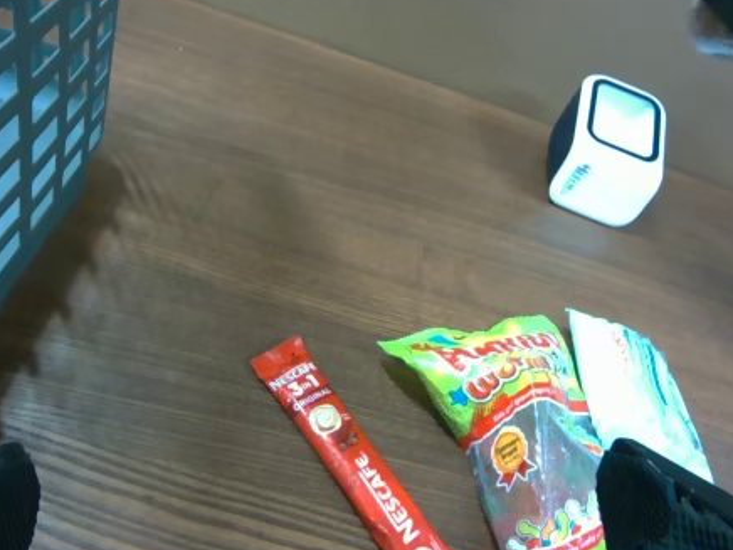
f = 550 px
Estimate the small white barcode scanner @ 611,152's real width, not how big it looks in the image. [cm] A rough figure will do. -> Roughly 11 cm.
